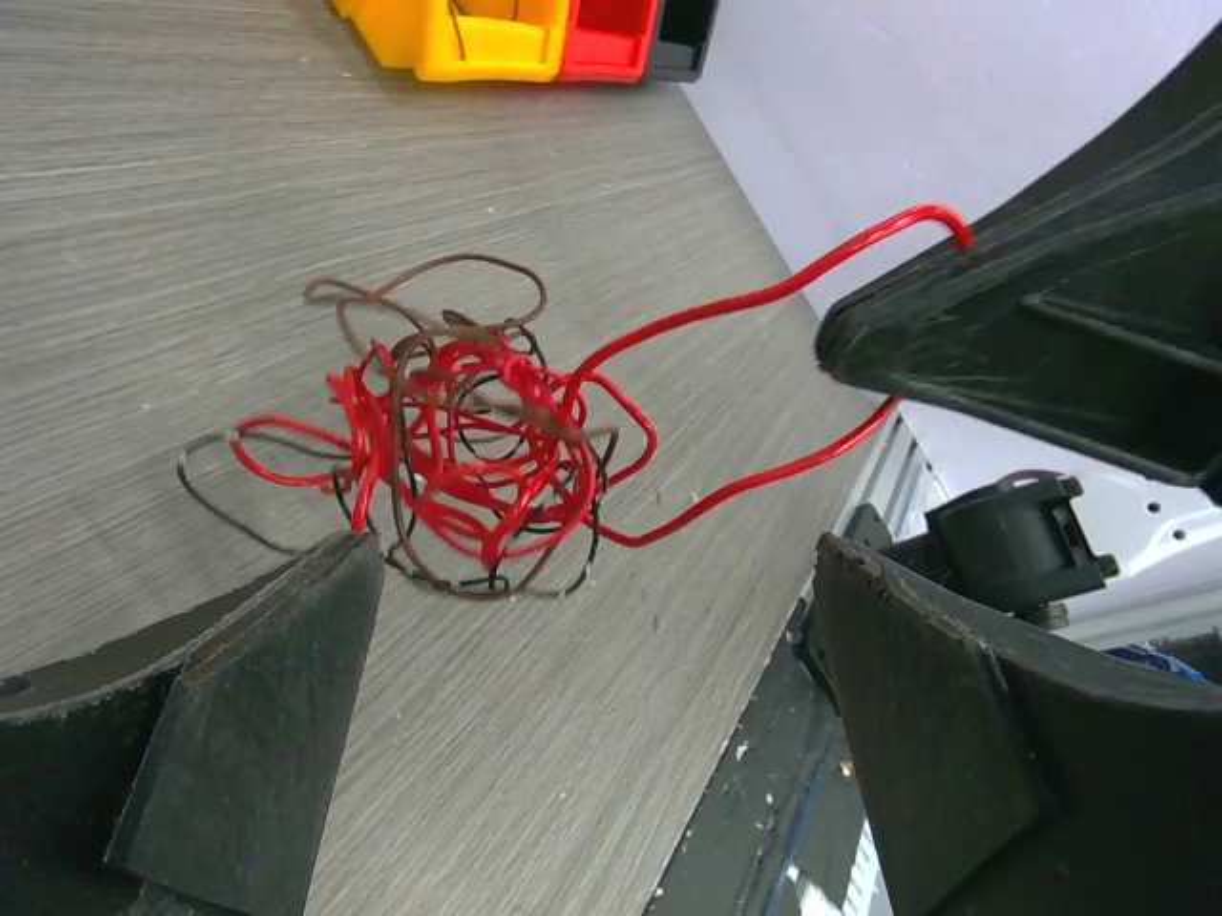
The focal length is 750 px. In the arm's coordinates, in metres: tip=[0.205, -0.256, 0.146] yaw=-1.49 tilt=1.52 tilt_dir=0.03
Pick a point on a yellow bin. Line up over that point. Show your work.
Yellow bin: pixel (443, 39)
Spot straight below the gripper: (300, 707)
Gap right in the image ≈ -0.028 m, ignoring height (the point only appears right of the landing spot because of the viewpoint)
Gap up in the image ≈ 0.294 m
Image right, in the arm's axes = (cos(yaw), sin(yaw)) = (cos(-1.49), sin(-1.49)) = (0.081, -0.997)
Image up, in the arm's axes = (-sin(yaw), cos(yaw)) = (0.997, 0.081)
Move = gap right * image right + gap up * image up = -0.028 * (0.081, -0.997) + 0.294 * (0.997, 0.081) = (0.291, 0.052) m
Goal = tip + move = (0.205, -0.256) + (0.291, 0.052) = (0.496, -0.204) m
Length of the move = sqrt(0.291^2 + 0.052^2) = 0.296 m
Lined up before the move (within 0.02 m)? 0.296 >= 0.02, so no
